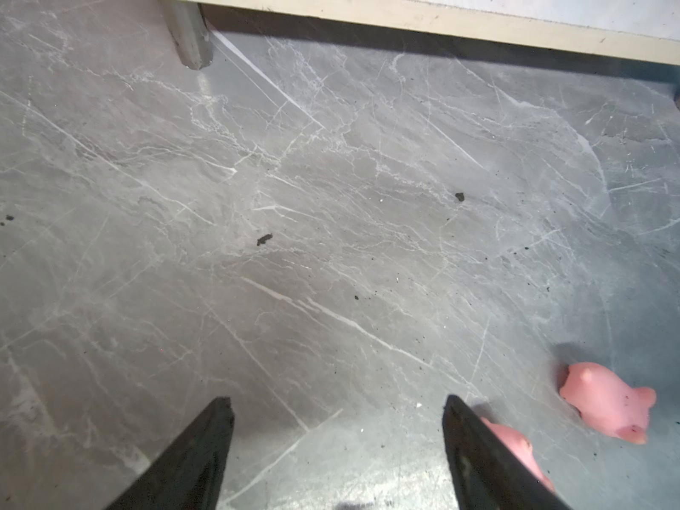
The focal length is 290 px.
Q: Please tell me the depth of point (117, 236) as seen from the camera. I need it in centimeters. Digits only.
A: 16.2
Q: Report the depth difference of point (671, 368) with respect to point (275, 450). I need it in centimeters. Digits only.
A: 5.7
Q: How far is point (500, 321) located from point (310, 411), in centimeters? Digits only.
A: 13.4
Q: Could you tell me how far apart point (671, 368) and point (609, 112) really are, in centimeters? Digits only.
A: 20.7
Q: Give an estimate of the distance between point (443, 298) and point (117, 236). I need it in centimeters. Digits only.
A: 20.0
